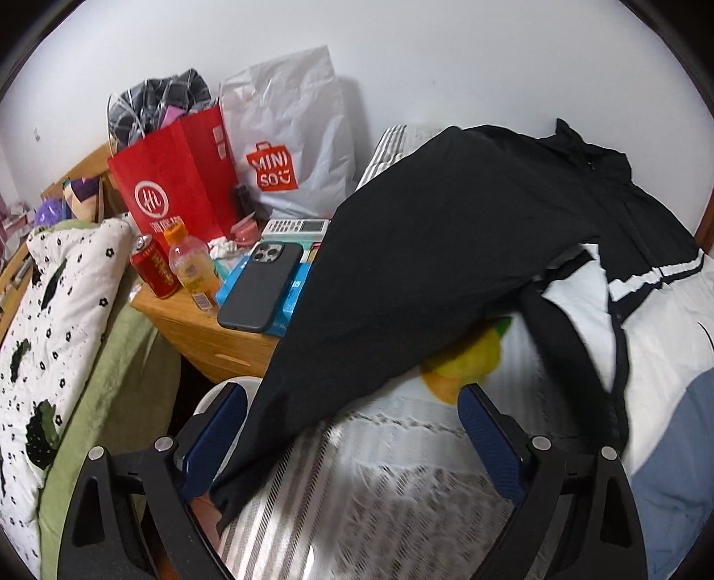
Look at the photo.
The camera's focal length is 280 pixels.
viewer distance to the phone @ column 261, row 286: 0.321 m.
the point at column 292, row 347 to the point at column 401, row 167 dist: 0.214 m.
the point at column 334, row 490 z distance from camera: 0.103 m.
the bed @ column 402, row 491 → the black sleeve @ column 402, row 290 length: 0.110 m.
the point at column 377, row 171 → the phone @ column 261, row 286 length: 0.193 m.
the black sleeve @ column 402, row 290 distance to camera: 0.161 m.
straight-line distance the point at column 300, row 274 to the point at column 444, row 250: 0.210 m.
